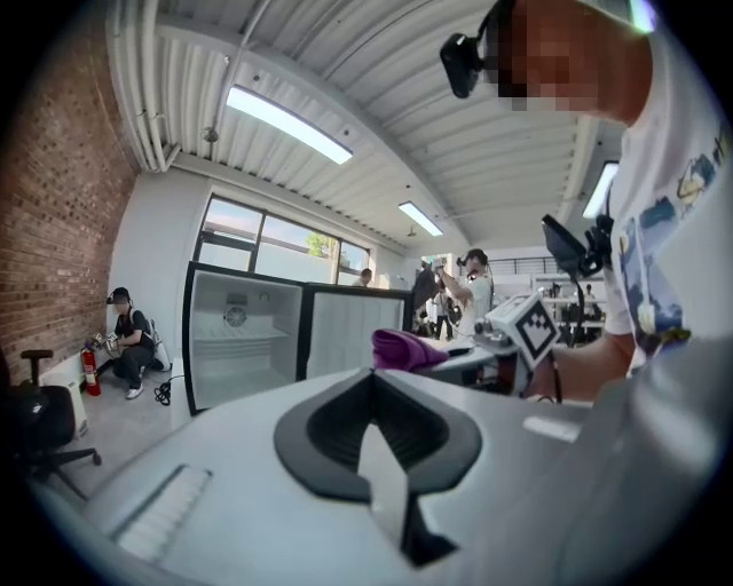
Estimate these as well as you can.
1. Seen from the camera, which is farther off, the cloth at <403, 347> or the fridge at <235, 338>?
The fridge.
2. Depth reading at the point at <343, 189>?
2.37 metres.
3. What's the spatial distance between the point at <481, 331> and the fridge at <235, 338>?
0.61 metres.
4. Which is at a greater distance from the camera, the point at <315, 306> or the point at <408, 134>?
The point at <408, 134>.
5. What is the depth value of the point at <376, 239>?
3.88 metres.
6. If you measured straight from the cloth at <403, 347> to the point at <315, 306> with a ruler, what would you get?
0.44 metres.
7. please estimate depth for the point at <412, 214>
2.26 metres.
